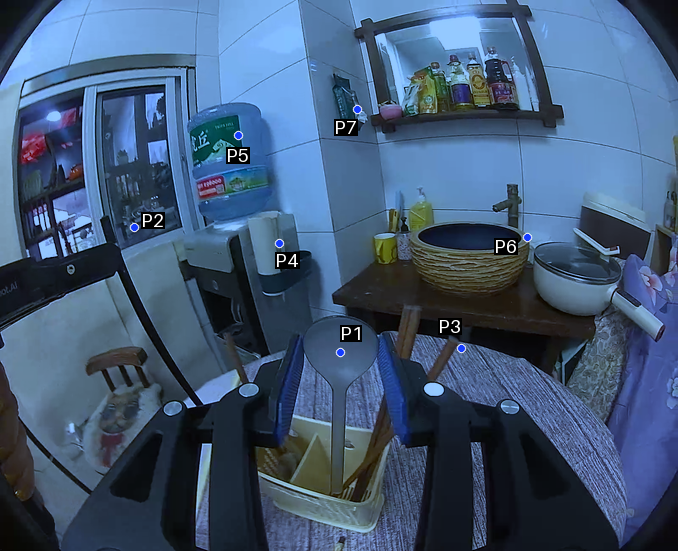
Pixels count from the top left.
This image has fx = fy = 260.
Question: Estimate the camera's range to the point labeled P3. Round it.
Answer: 47 cm

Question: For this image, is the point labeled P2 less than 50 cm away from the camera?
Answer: no

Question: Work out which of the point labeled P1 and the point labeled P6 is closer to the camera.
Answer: the point labeled P1

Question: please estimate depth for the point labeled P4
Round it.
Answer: 71 cm

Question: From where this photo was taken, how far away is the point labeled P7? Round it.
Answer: 75 cm

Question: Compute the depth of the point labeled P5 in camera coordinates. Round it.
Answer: 66 cm

